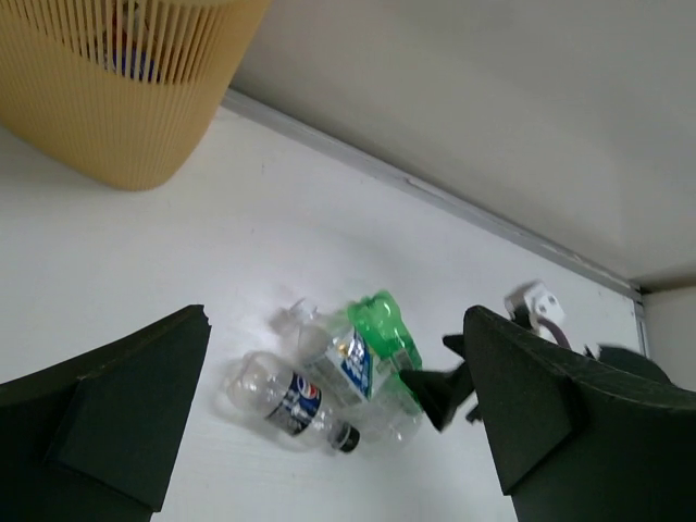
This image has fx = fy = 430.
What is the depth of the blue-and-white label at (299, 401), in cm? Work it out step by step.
True span ~ 5.5 cm
Opposite edges: (282, 430), (311, 383)
Span in the image = sqrt((311 - 282)**2 + (430 - 383)**2) = 55 px
Distance from the camera = focal length * true span / span in the image = 430 * 5.5 / 55 = 43.0 cm
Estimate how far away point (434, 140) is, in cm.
63.1
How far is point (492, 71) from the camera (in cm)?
51.3
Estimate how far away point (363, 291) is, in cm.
57.2
